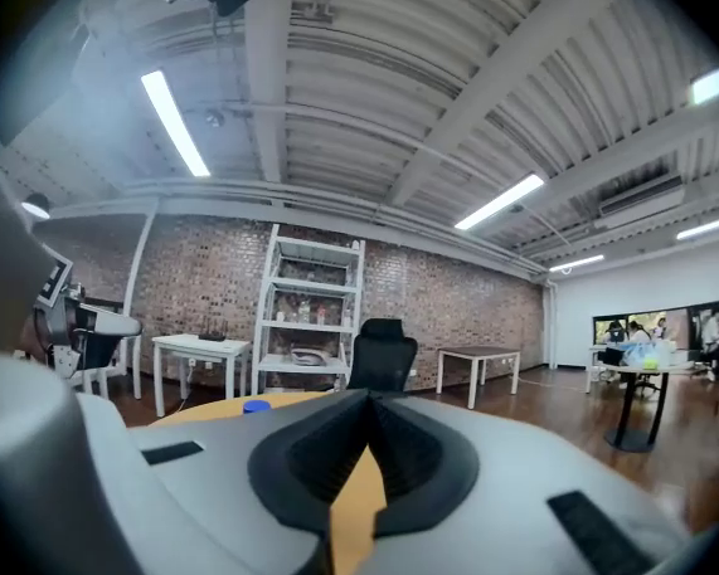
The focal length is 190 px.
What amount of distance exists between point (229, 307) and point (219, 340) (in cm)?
51.9

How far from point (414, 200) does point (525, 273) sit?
319.3 cm

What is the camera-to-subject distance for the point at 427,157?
4.835 feet

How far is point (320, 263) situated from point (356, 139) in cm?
139.9

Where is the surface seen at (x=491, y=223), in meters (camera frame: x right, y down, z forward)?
(1.953, -0.987, 2.410)

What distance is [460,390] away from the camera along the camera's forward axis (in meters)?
2.32

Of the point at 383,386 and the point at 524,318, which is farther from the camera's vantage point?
the point at 524,318

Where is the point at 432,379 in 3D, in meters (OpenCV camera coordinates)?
(1.047, 1.326, 2.448)

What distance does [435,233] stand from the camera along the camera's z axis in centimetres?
248.1

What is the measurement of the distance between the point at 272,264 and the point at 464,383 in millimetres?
3243

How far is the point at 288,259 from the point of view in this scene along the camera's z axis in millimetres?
2216

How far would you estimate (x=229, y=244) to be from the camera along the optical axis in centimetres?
207.9

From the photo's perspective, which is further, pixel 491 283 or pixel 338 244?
pixel 491 283

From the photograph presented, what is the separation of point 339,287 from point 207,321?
161.6cm

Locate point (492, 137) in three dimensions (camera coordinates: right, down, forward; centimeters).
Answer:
(120.5, -141.9, 127.5)

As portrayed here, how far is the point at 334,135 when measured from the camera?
5.154 ft

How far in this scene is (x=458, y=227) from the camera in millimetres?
1995

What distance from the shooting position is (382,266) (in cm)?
253.4

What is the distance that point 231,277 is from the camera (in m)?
2.02

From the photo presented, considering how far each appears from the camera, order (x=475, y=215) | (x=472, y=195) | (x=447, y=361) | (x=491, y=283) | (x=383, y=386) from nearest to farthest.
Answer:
(x=383, y=386), (x=475, y=215), (x=472, y=195), (x=447, y=361), (x=491, y=283)

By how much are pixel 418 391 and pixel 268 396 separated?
230.6cm

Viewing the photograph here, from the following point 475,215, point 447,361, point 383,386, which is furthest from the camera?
point 447,361
